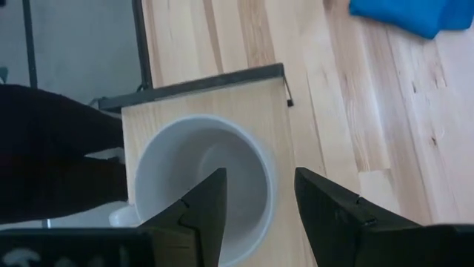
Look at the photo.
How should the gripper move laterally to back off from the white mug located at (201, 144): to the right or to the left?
Right
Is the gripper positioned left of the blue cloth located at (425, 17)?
Yes
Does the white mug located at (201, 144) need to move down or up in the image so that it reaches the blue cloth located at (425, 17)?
Up
